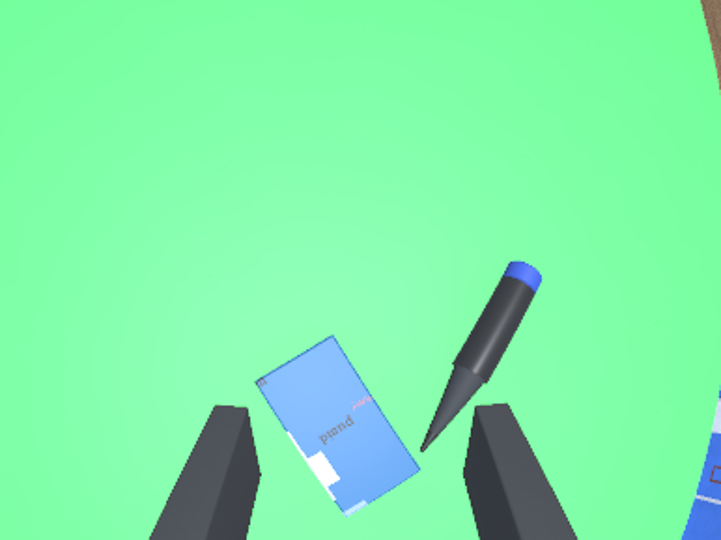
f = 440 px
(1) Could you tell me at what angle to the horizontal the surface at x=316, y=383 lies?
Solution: ~0°
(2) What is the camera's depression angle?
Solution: ~77°
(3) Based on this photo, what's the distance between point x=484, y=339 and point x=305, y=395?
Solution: ~0.080 m
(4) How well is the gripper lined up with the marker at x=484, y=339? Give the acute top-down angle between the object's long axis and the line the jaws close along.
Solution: ~56°
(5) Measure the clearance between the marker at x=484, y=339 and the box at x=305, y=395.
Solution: ~0.005 m
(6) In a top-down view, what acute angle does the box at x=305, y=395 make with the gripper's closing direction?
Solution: ~58°
